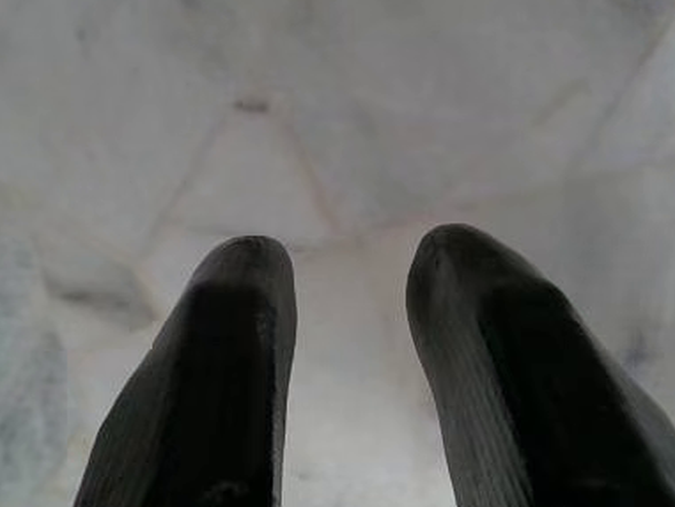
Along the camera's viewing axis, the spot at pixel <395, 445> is 70.8 cm out.
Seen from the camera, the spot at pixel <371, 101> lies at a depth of 70.3 cm.
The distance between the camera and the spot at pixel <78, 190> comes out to 74.4 cm.
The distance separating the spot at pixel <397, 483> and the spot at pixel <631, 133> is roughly 39.8 cm.
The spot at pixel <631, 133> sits 68.3 cm from the camera.
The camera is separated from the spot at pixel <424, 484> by 70.6 cm.
